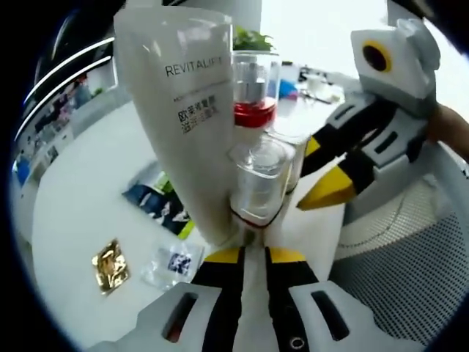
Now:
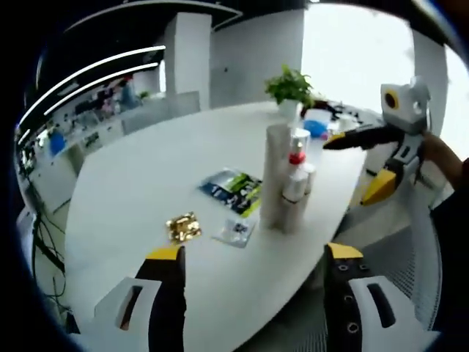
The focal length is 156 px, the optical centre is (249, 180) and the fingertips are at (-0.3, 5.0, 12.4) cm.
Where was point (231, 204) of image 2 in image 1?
[164, 218]
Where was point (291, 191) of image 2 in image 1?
[247, 202]
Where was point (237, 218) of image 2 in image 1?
[173, 244]
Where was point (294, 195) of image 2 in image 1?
[257, 209]
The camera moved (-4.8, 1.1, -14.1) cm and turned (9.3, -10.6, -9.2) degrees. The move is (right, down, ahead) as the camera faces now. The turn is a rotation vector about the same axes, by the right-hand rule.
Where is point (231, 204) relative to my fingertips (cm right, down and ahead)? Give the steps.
Same point in image 1: (164, 218)
Lens distortion: too large to triangulate
Depth by eye: about 32.3 cm
Right of the camera = (x - centre x) * depth / focal length = (231 - 249) * 32.3 / 156 = -3.7 cm
Down from the camera = (y - centre y) * depth / focal length = (204 - 180) * 32.3 / 156 = 5.0 cm
From the fingertips = (right, down, depth) - fingertips = (-3.7, 5.0, 32.3) - (-0.3, 5.0, 12.4) = (-3.4, 0.0, 19.9) cm
Would closing now pinch that exact spot? no
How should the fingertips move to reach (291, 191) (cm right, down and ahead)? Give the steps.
Same point in image 1: (247, 202)
Lens distortion: small
Without the rotation = (247, 202) rotated by (-9.3, 10.6, 9.2) degrees = (271, 231)
Parallax in y = 231 - 191 = 40 px
Pixels from centre = 231 - 180 = 51 px
Depth = (focal length * move down - pixels from centre * move ahead) / parallax = (156 * 1.1 - 51 * (-14.1)) / 40 = (171.6 - (-719.1)) / 40 = 890.7 / 40 = 22.3 cm
Right of the camera = (x - centre x) * depth / focal length = (291 - 249) * 22.3 / 156 = 6.0 cm
Down from the camera = (y - centre y) * depth / focal length = (191 - 180) * 22.3 / 156 = 1.6 cm
From the fingertips = (right, down, depth) - fingertips = (6.0, 1.6, 22.3) - (-0.3, 5.0, 12.4) = (6.3, -3.4, 9.9) cm
Would closing now pinch that exact spot? no
